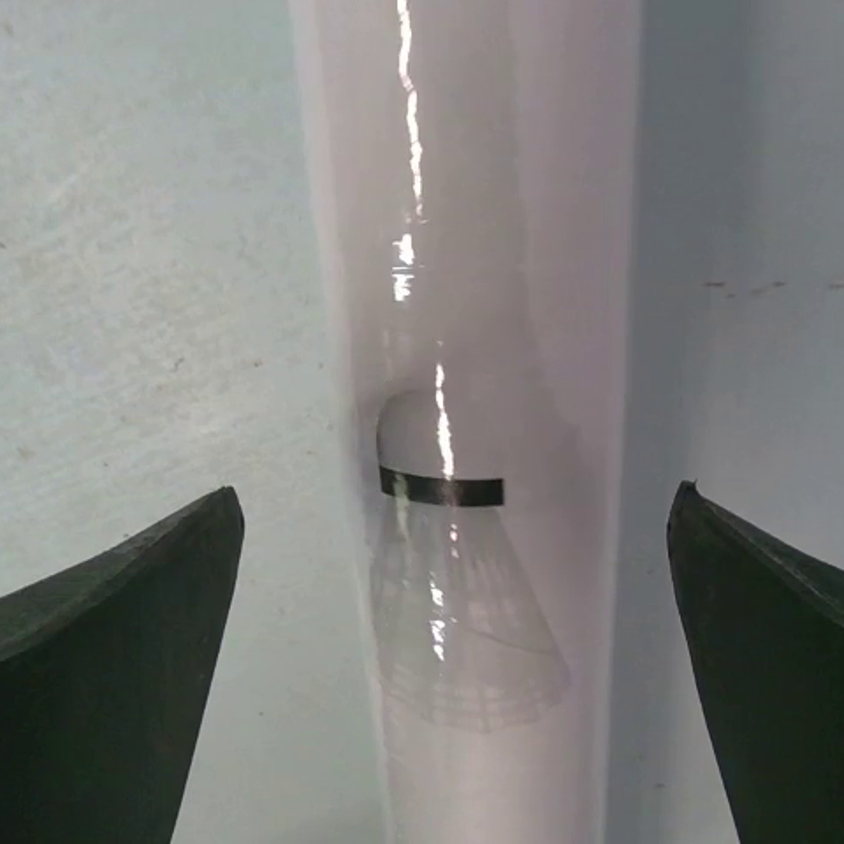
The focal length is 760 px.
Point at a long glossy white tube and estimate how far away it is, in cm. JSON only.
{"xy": [466, 95], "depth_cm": 17.7}
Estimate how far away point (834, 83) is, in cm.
17.5
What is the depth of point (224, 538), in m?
0.138
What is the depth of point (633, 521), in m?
0.224
